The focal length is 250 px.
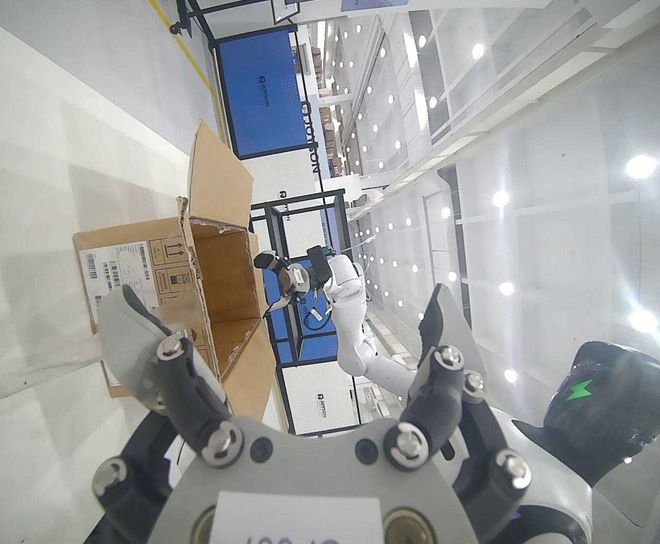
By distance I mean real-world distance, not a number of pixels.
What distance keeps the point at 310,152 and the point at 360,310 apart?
9.631 feet

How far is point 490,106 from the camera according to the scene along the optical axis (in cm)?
369.6

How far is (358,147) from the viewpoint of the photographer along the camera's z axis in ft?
19.877

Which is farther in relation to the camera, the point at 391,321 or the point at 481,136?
the point at 391,321

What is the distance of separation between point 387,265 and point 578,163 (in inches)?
164.42

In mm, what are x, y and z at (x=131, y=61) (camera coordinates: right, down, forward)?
(-1172, -1369, 1435)

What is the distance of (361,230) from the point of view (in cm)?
685.2

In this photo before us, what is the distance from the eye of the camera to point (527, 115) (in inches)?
144.06

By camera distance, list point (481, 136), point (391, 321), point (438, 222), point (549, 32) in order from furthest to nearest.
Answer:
point (391, 321), point (438, 222), point (481, 136), point (549, 32)

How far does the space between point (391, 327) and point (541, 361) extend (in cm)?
319.8

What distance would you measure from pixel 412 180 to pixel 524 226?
8.530 feet

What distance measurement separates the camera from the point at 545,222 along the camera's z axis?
362.7 centimetres

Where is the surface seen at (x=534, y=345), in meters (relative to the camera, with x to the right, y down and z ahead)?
(3.694, 1.166, 3.959)

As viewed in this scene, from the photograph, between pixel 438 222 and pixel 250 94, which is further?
pixel 438 222

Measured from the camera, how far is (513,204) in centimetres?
400.1

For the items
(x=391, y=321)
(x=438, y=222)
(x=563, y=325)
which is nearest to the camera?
(x=563, y=325)

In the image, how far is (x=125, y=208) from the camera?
414mm

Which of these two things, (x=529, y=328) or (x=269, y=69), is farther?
(x=529, y=328)

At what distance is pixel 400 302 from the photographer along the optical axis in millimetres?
6478

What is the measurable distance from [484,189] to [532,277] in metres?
1.754

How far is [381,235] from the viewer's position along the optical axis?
6750 millimetres

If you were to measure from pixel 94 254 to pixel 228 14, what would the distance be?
384.3cm

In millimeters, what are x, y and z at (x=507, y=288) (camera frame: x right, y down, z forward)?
(3373, 213, 4208)
